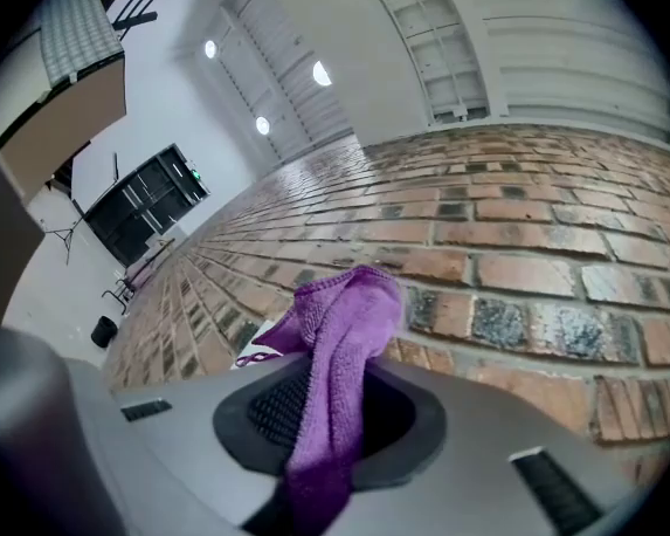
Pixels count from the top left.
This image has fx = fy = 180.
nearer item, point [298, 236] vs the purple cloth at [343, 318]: the purple cloth at [343, 318]
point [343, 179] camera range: 0.60 metres
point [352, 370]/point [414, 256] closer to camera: point [352, 370]
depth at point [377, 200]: 0.37 metres
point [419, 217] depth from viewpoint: 0.26 metres
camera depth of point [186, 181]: 3.91 metres
